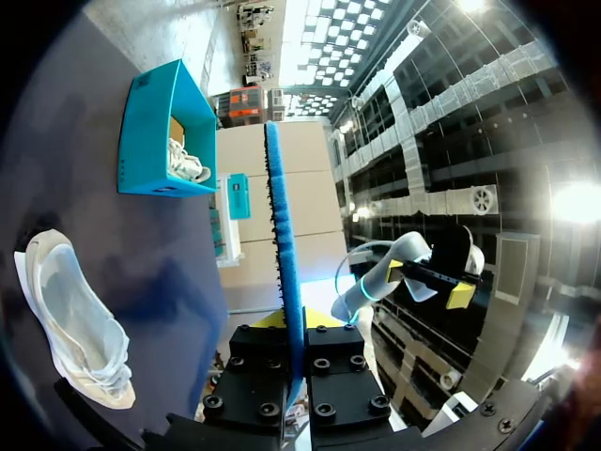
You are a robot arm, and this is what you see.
Q: Compute the norm of the vector from the surface at (324, 152) to the surface at (211, 71). Use centimetres. Roughly is fine. Just the number.
A: 316
Q: Taking 100 centimeters as the threshold, is the surface at (310, 221) beyond it from the camera?
A: yes
Q: The surface at (178, 297) nearer to the lens than the surface at (324, 152)?
A: yes
Q: which is deeper the surface at (204, 202) or the surface at (211, 71)
A: surface at (211, 71)
